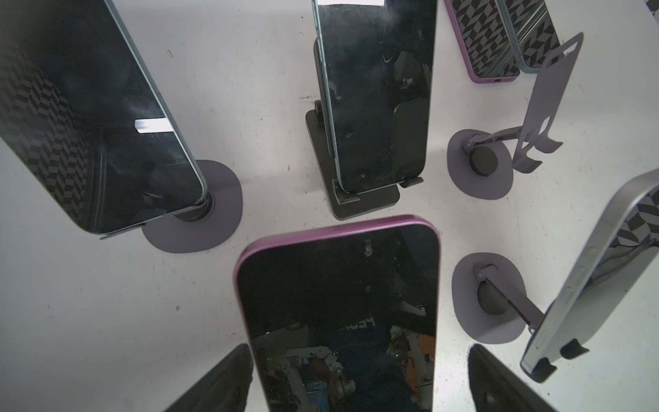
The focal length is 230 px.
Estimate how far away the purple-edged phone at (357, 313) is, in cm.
8.7
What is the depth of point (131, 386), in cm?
17.2
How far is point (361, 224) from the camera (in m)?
0.081
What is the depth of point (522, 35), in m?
0.326
